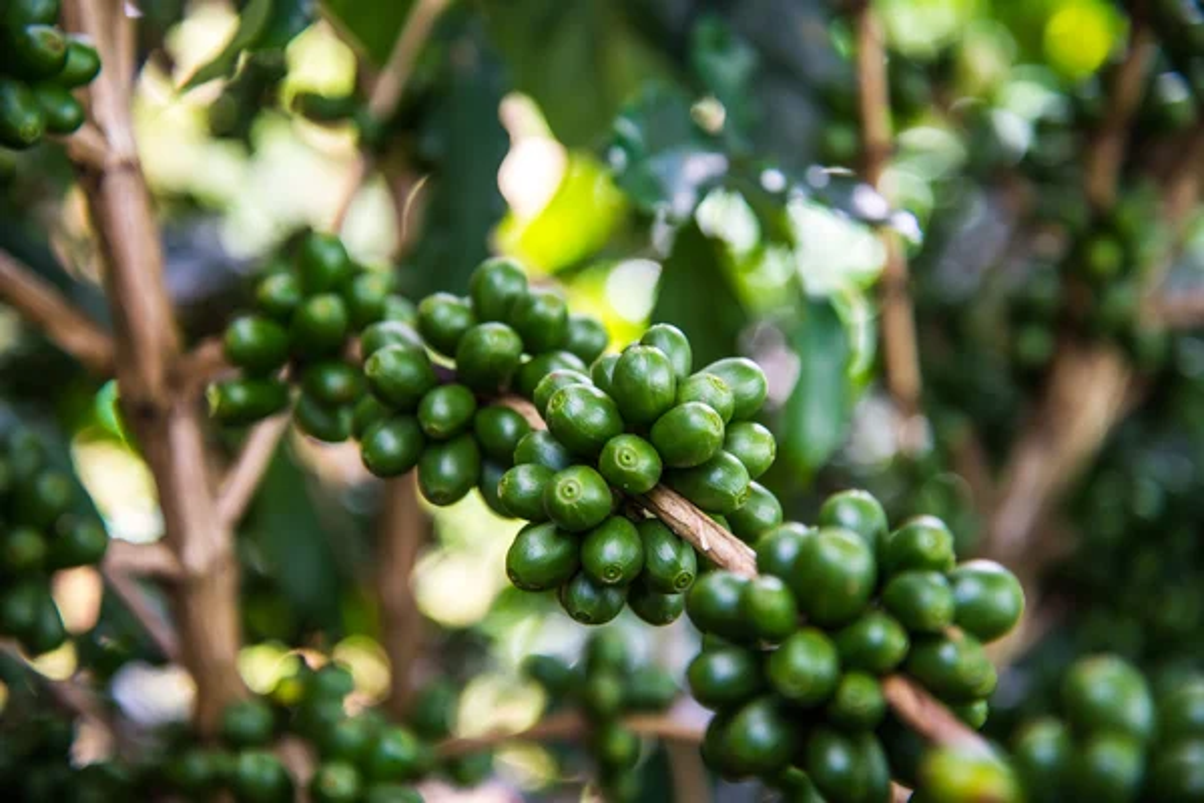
[INFO] estimated width of the thin twig near (x=400, y=587) (m): 0.01
[INFO] farther from lens, the green coffee cherry near (x=713, y=484) or the thin twig near (x=400, y=587): thin twig
